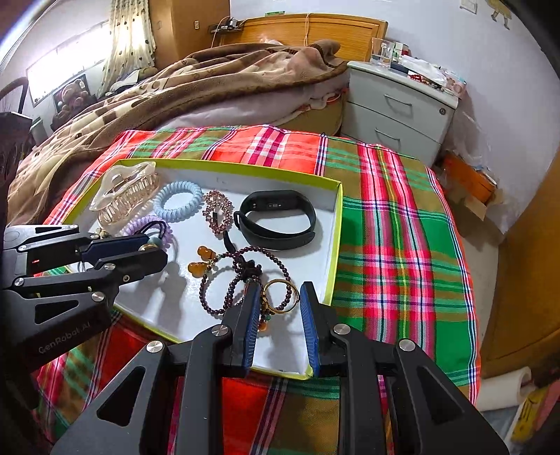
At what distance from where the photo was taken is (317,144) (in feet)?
0.852

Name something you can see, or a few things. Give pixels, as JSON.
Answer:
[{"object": "dark garnet-bead bracelet", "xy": [224, 284]}, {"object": "thin gold ring", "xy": [280, 294]}]

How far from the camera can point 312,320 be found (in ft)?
0.275

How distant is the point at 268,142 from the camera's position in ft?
0.843

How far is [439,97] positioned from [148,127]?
0.829 meters

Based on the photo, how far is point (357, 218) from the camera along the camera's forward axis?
195mm

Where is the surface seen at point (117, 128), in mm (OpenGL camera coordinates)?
(-401, 265, -374)

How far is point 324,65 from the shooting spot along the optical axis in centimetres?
59.8

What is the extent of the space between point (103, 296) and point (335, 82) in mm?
878

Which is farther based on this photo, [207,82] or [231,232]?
[207,82]

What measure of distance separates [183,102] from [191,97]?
1.08 inches

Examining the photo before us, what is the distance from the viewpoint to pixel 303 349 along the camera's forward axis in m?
0.125

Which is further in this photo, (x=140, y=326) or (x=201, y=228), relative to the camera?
(x=201, y=228)

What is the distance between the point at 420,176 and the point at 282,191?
201 mm

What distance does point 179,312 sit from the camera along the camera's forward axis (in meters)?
0.137

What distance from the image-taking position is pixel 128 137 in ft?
1.024

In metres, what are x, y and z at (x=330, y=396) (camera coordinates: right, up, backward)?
(0.033, -0.102, -0.105)
